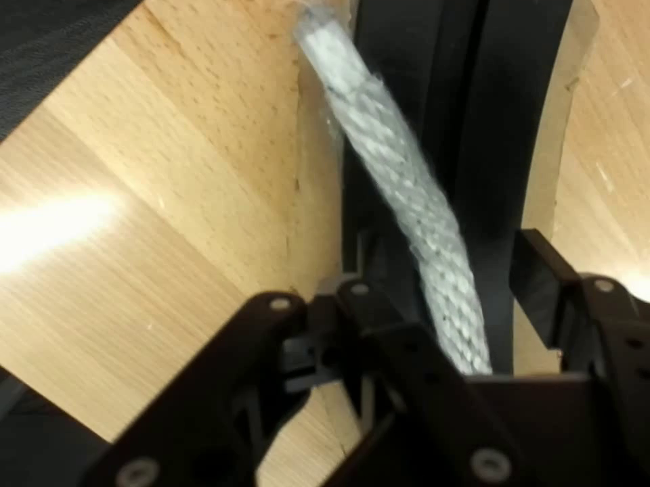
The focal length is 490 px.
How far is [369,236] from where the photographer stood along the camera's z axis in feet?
0.541

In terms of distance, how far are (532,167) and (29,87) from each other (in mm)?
1127

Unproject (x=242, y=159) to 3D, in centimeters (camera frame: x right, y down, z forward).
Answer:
(-3.7, -3.8, 22.9)

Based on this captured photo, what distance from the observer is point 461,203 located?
0.536ft

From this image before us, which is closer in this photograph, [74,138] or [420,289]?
[420,289]

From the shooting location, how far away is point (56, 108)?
223 millimetres

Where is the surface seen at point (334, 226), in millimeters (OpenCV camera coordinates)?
(3, -6, 174)

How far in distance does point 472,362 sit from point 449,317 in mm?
20

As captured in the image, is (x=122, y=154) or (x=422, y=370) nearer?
(x=422, y=370)

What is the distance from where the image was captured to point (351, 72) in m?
0.138

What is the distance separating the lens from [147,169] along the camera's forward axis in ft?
0.760

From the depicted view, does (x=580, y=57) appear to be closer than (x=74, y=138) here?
Yes

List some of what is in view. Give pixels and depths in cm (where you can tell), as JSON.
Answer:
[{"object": "rope", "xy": [412, 182]}, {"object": "worktop", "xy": [206, 196], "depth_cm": 23.6}]

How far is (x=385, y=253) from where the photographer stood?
0.544ft

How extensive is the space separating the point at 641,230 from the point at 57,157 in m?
0.279

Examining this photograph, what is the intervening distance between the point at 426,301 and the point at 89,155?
16.3 cm

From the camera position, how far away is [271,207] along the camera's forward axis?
23.7 centimetres

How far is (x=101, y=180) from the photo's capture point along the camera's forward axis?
0.234 m
